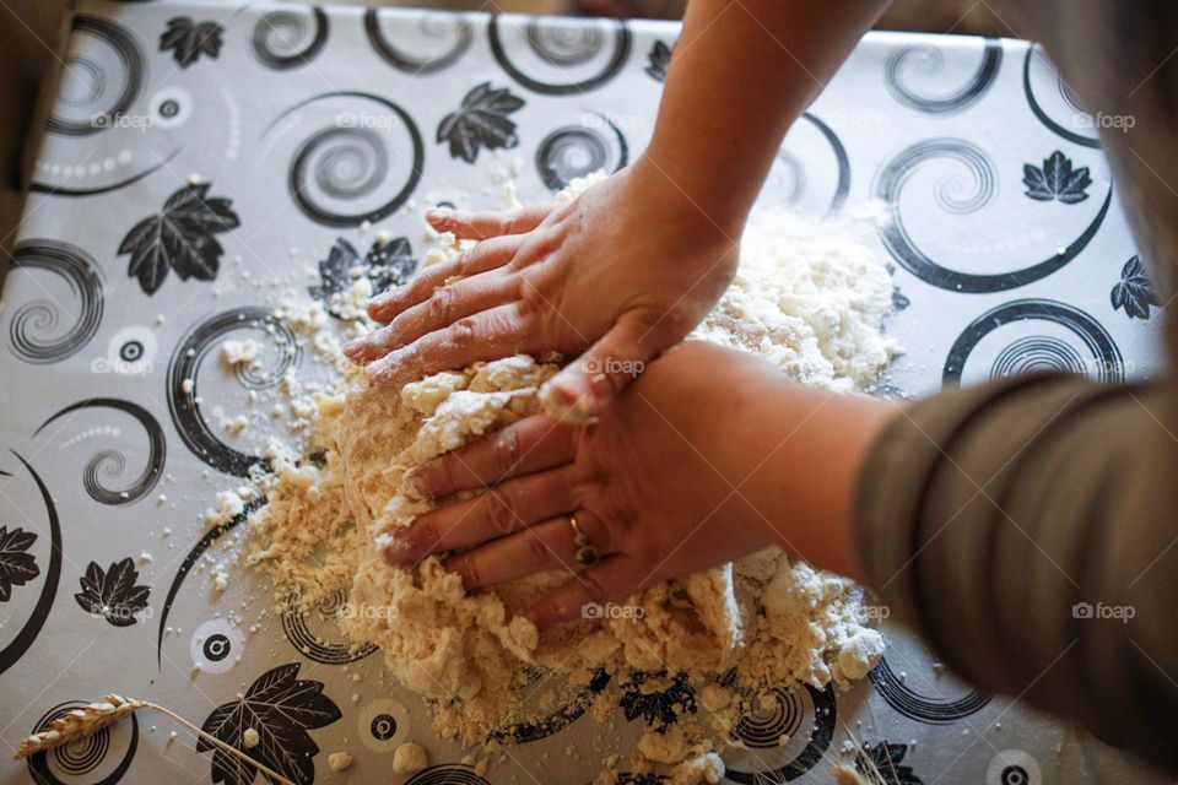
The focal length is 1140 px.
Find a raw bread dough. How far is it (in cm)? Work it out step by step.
Position in the image: (673, 618)
Edge pixels: (285, 594), (889, 358)
Apparent span = sqrt((889 - 285)^2 + (594 - 358)^2) = 648 px
True span: about 28.0 cm
Depth = focal length * true span / apparent span = 1140 * 28.0 / 648 = 49.3 cm
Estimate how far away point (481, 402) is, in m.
0.46
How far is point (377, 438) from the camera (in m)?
0.50
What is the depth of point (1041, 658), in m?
0.34
